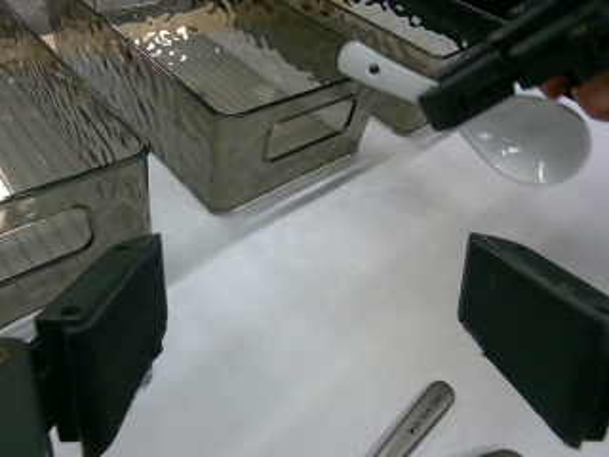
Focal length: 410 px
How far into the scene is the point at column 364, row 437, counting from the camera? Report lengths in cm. 19.6 cm
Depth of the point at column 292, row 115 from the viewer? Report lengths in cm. 25.3 cm
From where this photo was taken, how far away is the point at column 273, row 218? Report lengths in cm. 28.1 cm
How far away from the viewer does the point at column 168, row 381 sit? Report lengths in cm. 19.4 cm
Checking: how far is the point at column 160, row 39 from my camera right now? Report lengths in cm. 41.9 cm
